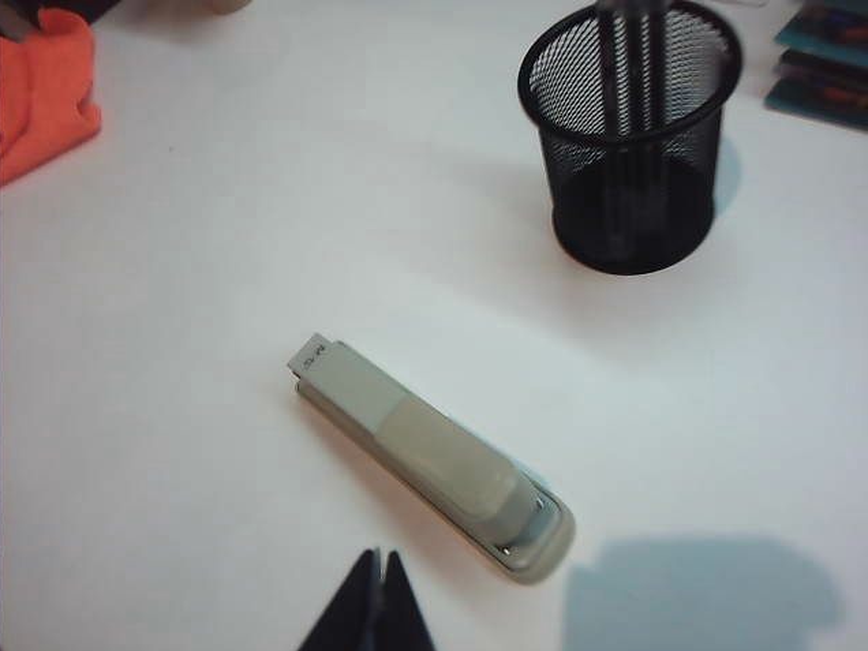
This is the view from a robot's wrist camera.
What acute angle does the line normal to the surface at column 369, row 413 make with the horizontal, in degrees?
~77°
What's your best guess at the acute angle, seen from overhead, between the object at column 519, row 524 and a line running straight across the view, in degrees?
~41°
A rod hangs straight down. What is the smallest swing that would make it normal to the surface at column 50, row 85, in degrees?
~8°
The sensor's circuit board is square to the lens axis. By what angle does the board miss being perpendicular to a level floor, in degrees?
~55°
